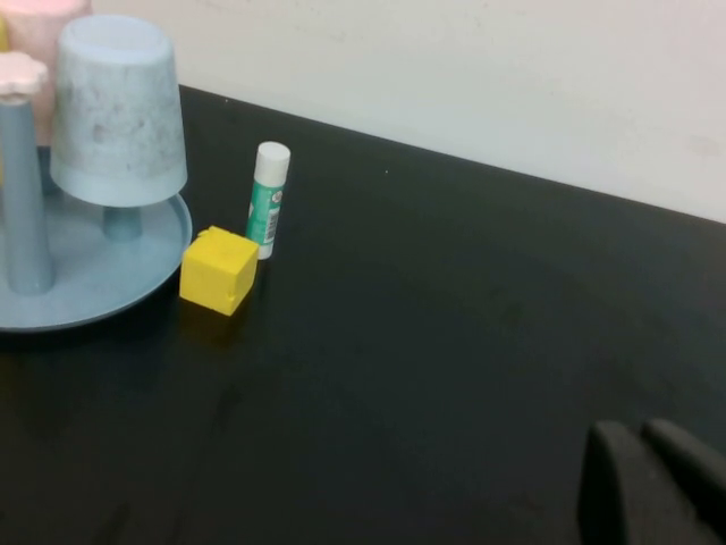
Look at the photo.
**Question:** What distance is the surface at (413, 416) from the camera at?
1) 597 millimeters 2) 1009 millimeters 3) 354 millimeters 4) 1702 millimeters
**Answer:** 3

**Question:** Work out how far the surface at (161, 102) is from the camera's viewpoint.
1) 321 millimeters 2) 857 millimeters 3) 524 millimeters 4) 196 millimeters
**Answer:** 1

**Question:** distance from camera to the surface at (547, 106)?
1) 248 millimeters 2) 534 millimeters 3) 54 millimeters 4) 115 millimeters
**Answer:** 2

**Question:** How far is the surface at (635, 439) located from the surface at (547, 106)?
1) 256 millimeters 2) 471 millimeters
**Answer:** 2

